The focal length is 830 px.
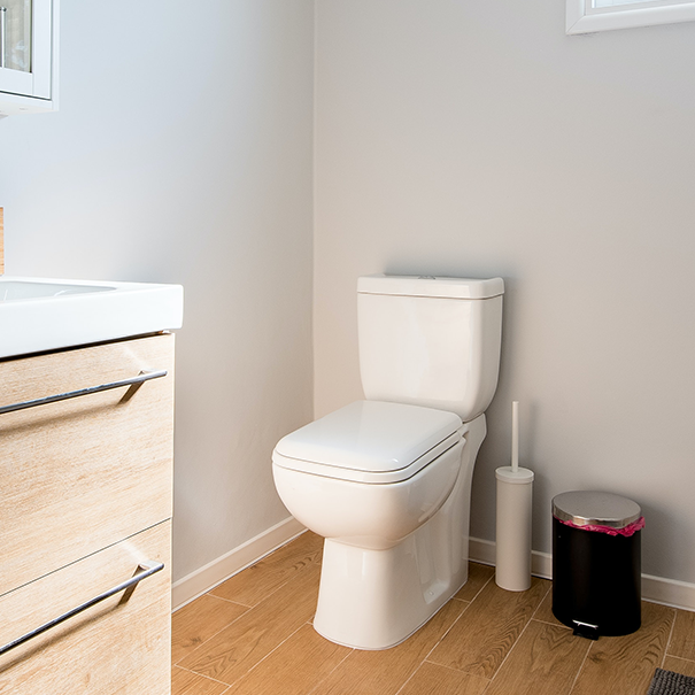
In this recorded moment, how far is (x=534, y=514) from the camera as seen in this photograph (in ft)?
8.37

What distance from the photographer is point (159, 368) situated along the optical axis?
4.42 feet

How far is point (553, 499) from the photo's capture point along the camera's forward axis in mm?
2331

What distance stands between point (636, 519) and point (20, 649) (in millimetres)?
1566

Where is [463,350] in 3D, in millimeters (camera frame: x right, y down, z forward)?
(319, 4, 2344)

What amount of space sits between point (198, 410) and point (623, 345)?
119 centimetres

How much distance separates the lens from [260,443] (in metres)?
2.58

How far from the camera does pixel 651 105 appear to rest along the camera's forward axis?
2252mm

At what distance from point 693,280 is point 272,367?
1231mm

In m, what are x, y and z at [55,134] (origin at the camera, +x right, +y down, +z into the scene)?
(-0.65, -0.47, 1.76)

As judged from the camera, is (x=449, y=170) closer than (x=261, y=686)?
No

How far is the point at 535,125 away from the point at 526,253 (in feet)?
1.22

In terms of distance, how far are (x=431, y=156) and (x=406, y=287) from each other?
1.52 ft

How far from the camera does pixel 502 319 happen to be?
2492 mm

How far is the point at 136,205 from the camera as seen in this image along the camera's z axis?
201 centimetres

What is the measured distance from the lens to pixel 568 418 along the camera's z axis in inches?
97.2

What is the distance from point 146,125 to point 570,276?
126cm

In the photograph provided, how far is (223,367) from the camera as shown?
2389 mm

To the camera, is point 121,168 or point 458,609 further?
point 458,609

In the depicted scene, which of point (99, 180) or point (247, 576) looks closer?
point (99, 180)

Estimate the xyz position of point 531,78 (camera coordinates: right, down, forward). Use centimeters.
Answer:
(53, -79, 239)
